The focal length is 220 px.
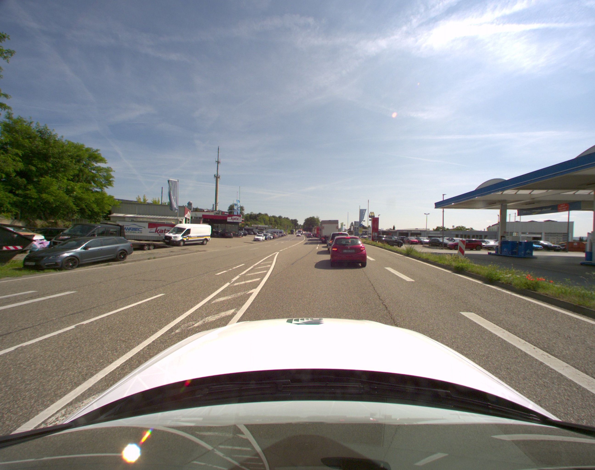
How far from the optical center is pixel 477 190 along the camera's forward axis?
61.4 feet

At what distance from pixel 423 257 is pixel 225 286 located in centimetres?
1121

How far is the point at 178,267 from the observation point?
11158 mm

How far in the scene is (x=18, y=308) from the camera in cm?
497

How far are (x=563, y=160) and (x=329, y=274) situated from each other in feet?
45.6

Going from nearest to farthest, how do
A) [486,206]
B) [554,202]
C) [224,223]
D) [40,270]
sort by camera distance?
[40,270], [554,202], [486,206], [224,223]

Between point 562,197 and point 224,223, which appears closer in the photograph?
point 562,197

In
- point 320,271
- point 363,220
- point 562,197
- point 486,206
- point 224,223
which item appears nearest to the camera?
point 320,271

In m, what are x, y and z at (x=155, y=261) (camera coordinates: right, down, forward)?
(-9.26, 1.71, 14.14)

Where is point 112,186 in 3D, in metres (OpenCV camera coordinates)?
(-24.11, -5.94, 28.37)

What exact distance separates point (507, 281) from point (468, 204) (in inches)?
857

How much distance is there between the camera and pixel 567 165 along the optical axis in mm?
11491

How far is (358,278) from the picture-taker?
301 inches

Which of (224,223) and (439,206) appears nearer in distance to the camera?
(439,206)

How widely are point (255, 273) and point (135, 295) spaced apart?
13.0 feet

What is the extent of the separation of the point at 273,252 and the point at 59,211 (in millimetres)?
21437

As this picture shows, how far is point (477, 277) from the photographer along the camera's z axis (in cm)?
750

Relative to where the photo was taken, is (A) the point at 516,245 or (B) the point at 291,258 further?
(A) the point at 516,245

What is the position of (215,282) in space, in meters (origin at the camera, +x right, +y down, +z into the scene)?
(-2.84, 1.60, 7.33)

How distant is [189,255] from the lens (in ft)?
58.2

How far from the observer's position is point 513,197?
19175 mm

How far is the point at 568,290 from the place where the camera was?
191 inches

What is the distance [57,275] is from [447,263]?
648 inches
